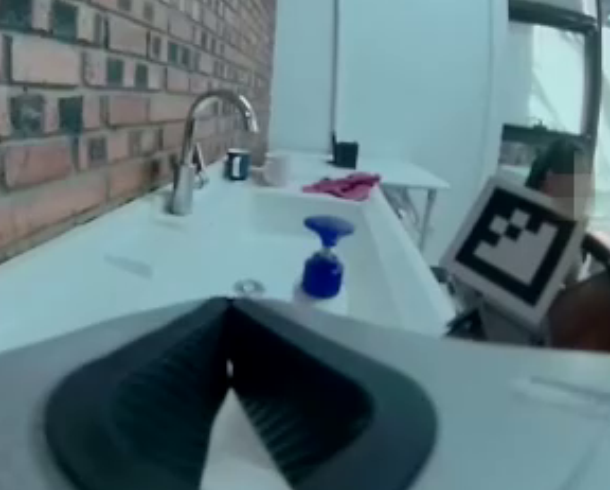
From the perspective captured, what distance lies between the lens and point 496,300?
17.2 cm

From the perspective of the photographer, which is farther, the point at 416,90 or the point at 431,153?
the point at 431,153

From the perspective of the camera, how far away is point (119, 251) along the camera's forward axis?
43.1 cm

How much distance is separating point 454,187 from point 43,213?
6.737 feet

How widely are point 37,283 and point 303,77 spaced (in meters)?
1.701

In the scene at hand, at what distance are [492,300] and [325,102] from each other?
174.2 centimetres

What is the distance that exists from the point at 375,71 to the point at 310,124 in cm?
47.9

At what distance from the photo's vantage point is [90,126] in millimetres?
356

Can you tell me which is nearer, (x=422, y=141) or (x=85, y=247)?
(x=85, y=247)

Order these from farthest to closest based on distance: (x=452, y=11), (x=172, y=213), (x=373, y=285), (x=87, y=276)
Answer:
1. (x=452, y=11)
2. (x=172, y=213)
3. (x=373, y=285)
4. (x=87, y=276)

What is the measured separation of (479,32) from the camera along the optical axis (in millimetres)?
1558

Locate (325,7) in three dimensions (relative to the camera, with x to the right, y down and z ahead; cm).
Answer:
(18.3, -127.9, 147.9)

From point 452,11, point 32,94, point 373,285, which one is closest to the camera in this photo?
point 32,94

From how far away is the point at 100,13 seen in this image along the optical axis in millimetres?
298

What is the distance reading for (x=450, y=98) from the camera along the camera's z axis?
5.626 ft

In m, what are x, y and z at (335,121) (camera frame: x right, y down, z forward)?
(0.196, -0.678, 1.751)

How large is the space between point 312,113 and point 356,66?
36.5 cm

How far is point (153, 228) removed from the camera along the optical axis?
52.1 centimetres

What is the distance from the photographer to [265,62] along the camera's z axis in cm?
142.1

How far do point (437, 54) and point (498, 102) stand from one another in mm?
481

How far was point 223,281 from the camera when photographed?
66.4 centimetres

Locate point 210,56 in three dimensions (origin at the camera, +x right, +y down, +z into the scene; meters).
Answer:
(-0.237, -0.500, 0.726)

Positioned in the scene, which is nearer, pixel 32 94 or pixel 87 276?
pixel 32 94
